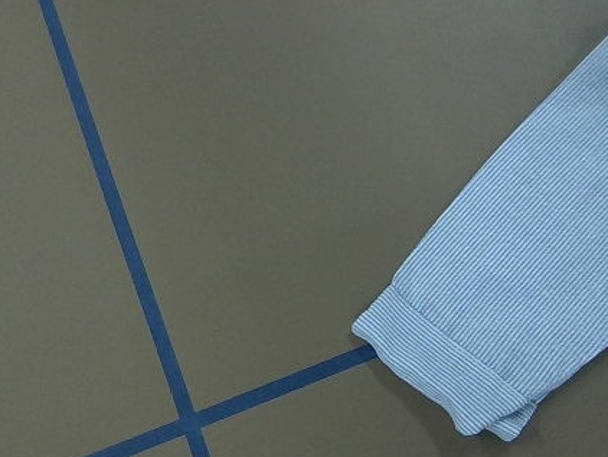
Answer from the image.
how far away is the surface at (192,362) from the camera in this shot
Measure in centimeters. Approximately 41.8 centimeters
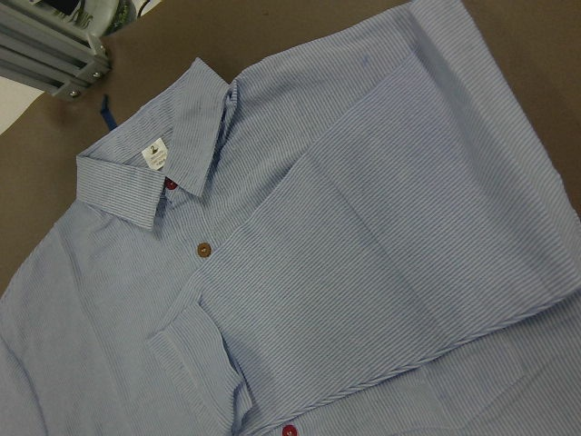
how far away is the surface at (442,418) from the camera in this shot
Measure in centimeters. Approximately 29.9 centimeters
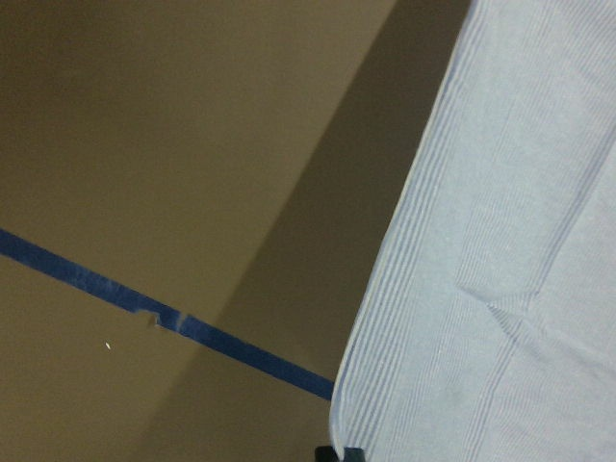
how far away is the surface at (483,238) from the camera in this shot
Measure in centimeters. Approximately 22.7 centimeters
